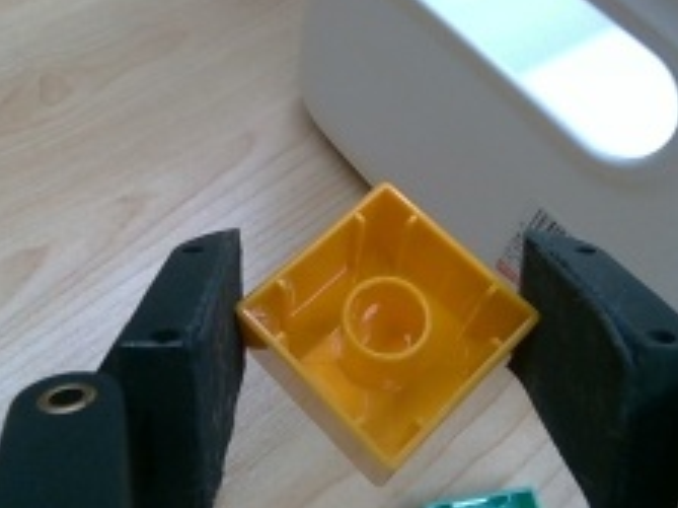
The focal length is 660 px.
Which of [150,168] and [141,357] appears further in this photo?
[150,168]

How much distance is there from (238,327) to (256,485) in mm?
101

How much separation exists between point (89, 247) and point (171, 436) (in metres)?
0.146

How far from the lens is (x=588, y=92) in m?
0.278

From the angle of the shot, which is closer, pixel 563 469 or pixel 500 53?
pixel 563 469

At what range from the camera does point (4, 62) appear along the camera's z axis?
0.238 meters

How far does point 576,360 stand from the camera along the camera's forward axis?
0.274 feet

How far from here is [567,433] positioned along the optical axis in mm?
86

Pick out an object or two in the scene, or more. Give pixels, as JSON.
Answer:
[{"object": "yellow block", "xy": [387, 330]}]

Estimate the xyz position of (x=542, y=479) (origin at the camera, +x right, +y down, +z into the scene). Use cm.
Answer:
(5.9, 6.5, 19.4)

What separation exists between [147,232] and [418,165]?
0.089 m

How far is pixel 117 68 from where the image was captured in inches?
9.69

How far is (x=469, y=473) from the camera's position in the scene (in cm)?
19.1

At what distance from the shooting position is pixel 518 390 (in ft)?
0.679

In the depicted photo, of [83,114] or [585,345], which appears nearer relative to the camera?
[585,345]

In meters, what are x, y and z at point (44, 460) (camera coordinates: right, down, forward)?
(-0.026, 0.018, 0.058)

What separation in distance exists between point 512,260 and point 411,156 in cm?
4.2

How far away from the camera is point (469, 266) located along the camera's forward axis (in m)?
0.095
